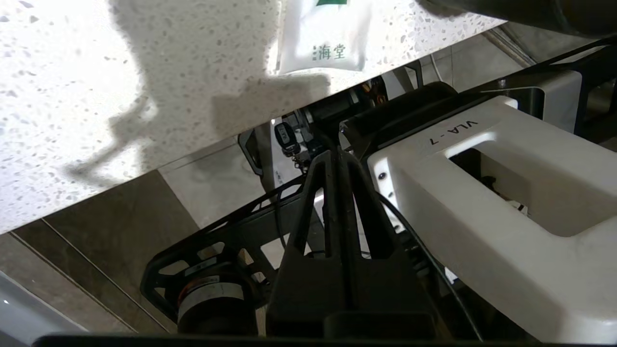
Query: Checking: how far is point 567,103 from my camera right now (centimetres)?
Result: about 39.9 centimetres
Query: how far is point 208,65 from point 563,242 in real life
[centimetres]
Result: about 27.9 centimetres
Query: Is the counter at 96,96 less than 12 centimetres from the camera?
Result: no
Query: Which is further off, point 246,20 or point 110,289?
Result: point 110,289
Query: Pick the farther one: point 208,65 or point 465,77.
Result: point 465,77
